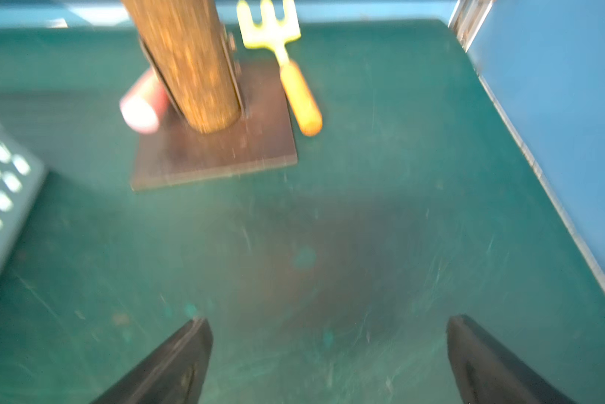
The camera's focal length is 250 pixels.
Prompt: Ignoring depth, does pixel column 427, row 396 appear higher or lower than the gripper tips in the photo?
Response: lower

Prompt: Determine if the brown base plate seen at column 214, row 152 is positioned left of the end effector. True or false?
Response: true

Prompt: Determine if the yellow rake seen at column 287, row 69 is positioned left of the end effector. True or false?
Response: true

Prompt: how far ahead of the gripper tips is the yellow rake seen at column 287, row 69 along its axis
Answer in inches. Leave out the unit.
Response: 9.8

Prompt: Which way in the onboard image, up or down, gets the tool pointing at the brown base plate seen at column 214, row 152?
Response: up

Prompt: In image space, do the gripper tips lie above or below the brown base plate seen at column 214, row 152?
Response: below

